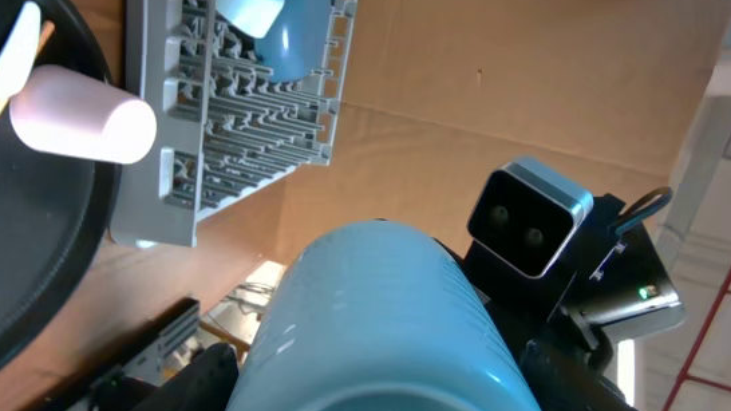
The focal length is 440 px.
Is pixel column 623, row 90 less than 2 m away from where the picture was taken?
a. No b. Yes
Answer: b.
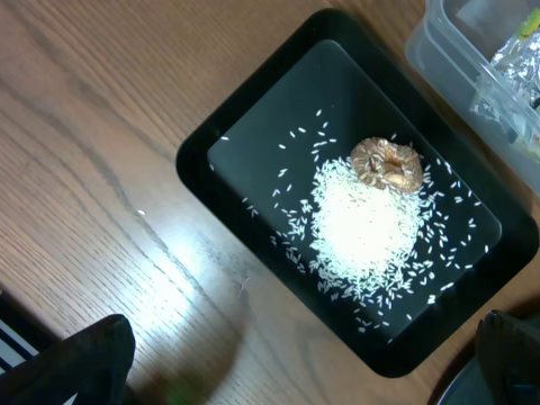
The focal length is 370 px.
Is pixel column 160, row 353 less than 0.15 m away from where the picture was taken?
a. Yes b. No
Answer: b.
